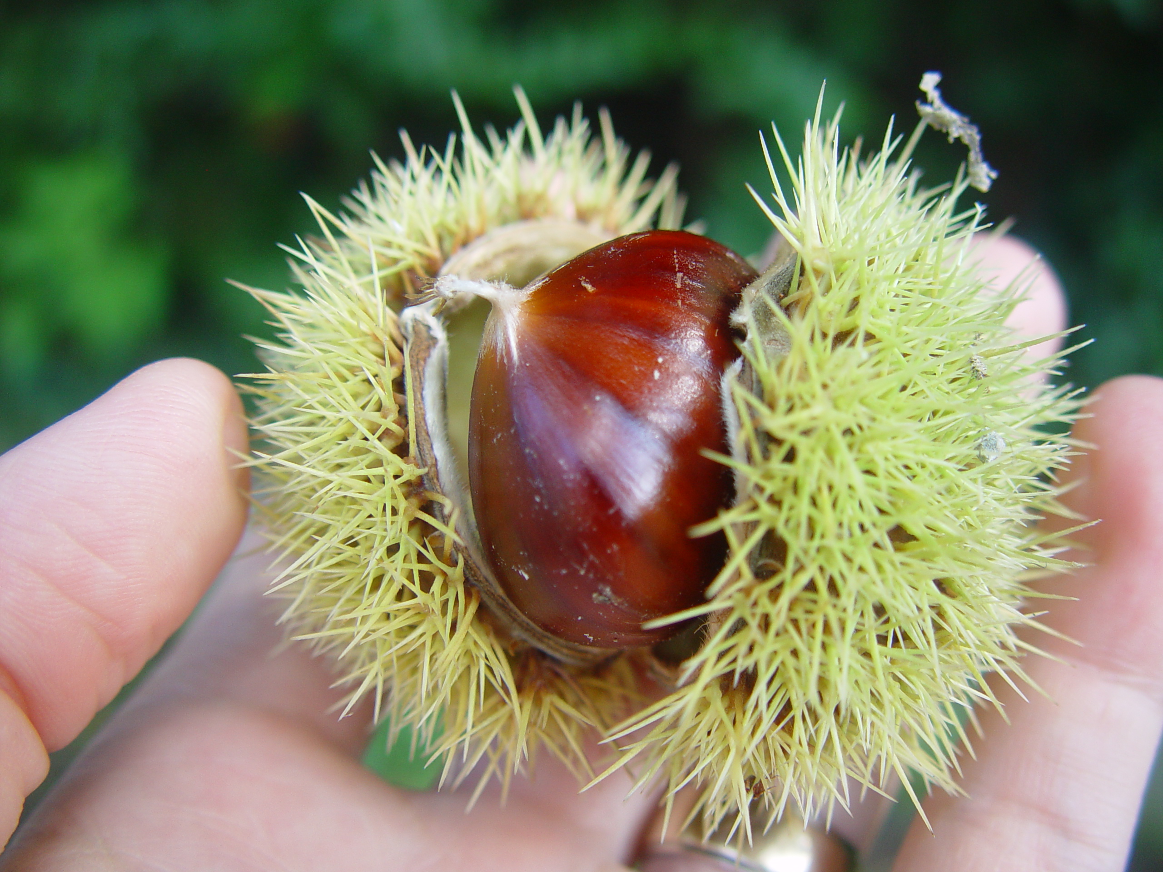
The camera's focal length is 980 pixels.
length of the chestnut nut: 3 cm
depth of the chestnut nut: 7 cm
